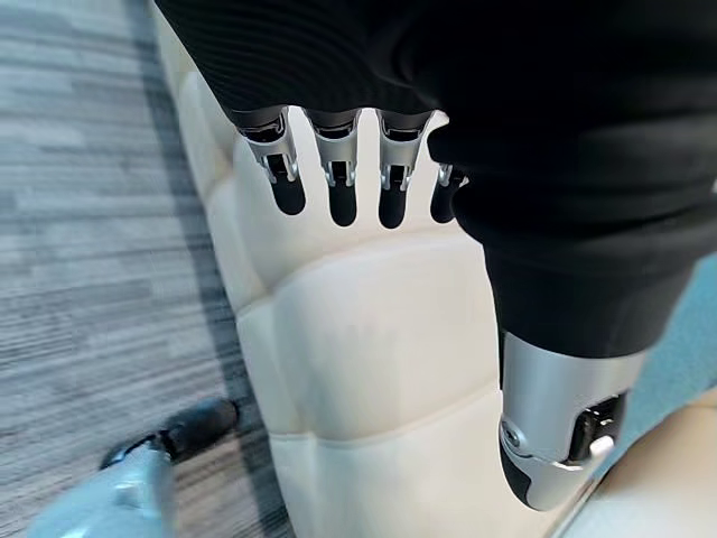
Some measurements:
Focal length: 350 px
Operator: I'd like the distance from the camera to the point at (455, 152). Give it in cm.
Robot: 6.4cm.
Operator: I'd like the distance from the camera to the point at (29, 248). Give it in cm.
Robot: 53.3cm.
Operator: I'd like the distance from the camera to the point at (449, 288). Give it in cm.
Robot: 35.9cm.
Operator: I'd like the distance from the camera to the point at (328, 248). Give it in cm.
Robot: 34.6cm.
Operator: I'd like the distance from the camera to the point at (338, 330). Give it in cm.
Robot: 34.6cm.
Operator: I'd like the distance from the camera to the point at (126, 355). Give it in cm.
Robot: 55.9cm.
